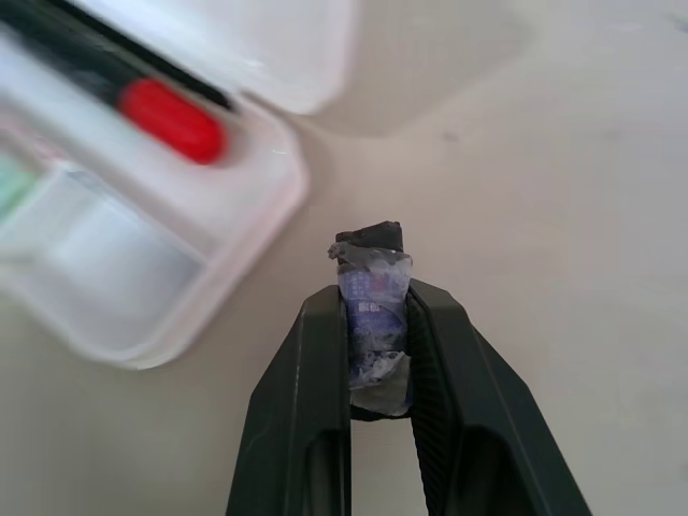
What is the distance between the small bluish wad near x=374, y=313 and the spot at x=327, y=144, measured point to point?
Roughly 8.4 cm.
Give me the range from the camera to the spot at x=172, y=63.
Roughly 15.8 cm.
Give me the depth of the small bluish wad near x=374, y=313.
Roughly 8.4 cm.
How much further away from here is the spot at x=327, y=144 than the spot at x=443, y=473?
Roughly 8.6 cm.
